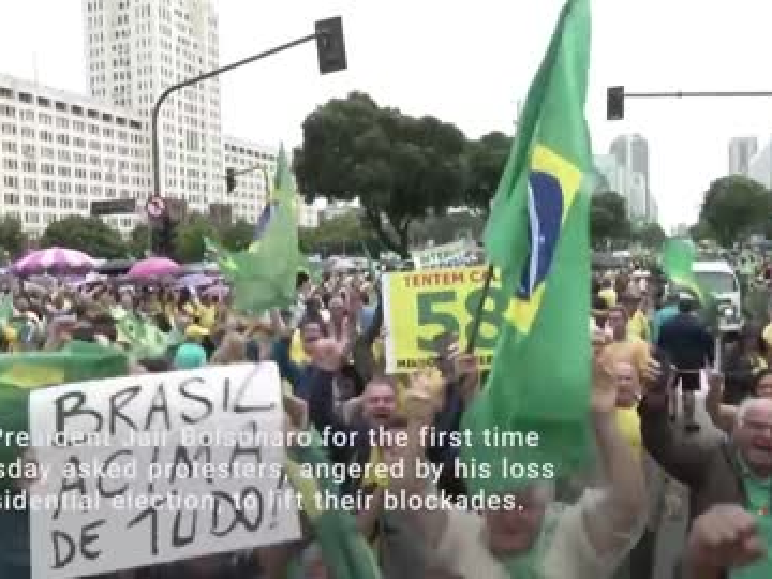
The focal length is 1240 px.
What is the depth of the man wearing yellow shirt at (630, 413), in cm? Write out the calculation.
Opposite edges: (629, 362), (632, 447)
Real size ~ 35.8 cm
Size in pixels = sqrt((632 - 629)**2 + (447 - 362)**2) = 85 px
Distance = focal length * real size / size in pixels = 1240 * 35.8 / 85 = 522.3 cm
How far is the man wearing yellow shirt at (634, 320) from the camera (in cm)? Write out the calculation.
Opposite edges: (625, 294), (649, 340)
Real size ~ 44.9 cm
Size in pixels = sqrt((649 - 625)**2 + (340 - 294)**2) = 52 px
Distance = focal length * real size / size in pixels = 1240 * 44.9 / 52 = 1070.7 cm
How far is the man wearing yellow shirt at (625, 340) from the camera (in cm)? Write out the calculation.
Opposite edges: (608, 313), (646, 371)
Real size ~ 36.7 cm
Size in pixels = sqrt((646 - 608)**2 + (371 - 313)**2) = 69 px
Distance = focal length * real size / size in pixels = 1240 * 36.7 / 69 = 659.5 cm
